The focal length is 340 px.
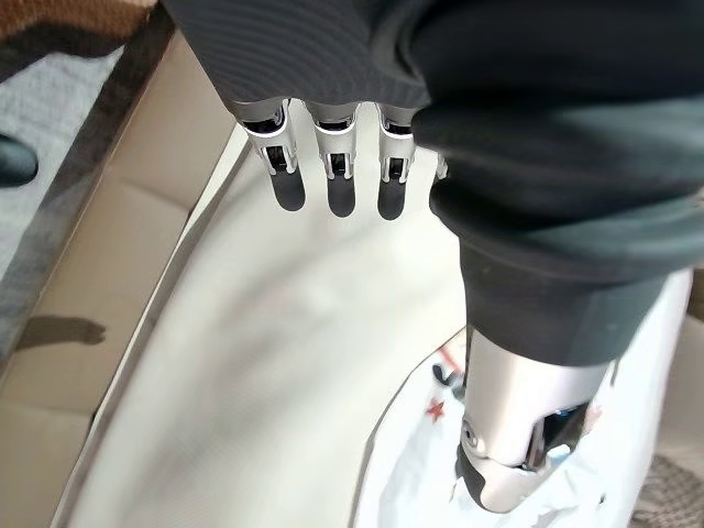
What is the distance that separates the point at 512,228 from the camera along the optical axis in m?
0.064

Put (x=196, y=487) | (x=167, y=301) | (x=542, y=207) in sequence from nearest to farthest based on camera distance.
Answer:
(x=542, y=207) → (x=196, y=487) → (x=167, y=301)

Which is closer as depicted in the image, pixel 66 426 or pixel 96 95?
pixel 66 426

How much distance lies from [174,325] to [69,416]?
0.389ft

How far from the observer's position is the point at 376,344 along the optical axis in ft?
0.988

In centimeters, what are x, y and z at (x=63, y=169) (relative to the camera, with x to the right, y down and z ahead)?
(-39.6, -15.0, 45.8)

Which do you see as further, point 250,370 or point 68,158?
point 68,158

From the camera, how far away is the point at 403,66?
0.065m

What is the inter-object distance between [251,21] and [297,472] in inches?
11.45

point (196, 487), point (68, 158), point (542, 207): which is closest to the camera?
point (542, 207)

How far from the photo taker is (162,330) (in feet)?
1.116

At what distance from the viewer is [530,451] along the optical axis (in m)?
0.087

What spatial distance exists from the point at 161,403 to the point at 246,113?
291mm

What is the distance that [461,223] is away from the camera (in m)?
0.071

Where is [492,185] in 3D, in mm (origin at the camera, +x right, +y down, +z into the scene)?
(24, -18, 64)

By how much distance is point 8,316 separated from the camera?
17.15 inches

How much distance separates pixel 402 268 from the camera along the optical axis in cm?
30.7

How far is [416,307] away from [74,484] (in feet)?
1.147

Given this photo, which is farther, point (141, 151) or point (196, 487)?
point (141, 151)

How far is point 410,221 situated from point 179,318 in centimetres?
23.8

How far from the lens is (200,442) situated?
0.284 m

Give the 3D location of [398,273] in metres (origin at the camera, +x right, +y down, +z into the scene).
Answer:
(0.032, -0.009, 0.306)

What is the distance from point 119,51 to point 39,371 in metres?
0.434
